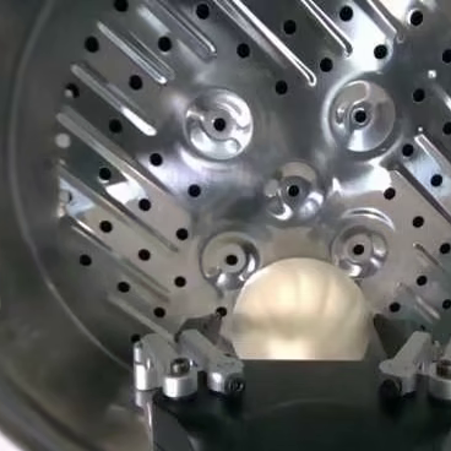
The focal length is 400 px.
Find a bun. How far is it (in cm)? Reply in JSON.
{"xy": [294, 306], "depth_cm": 22.5}
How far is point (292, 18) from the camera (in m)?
0.190
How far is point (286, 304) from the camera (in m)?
0.226
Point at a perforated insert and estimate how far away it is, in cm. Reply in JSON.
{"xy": [288, 184], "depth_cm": 21.4}
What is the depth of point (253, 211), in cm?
21.7
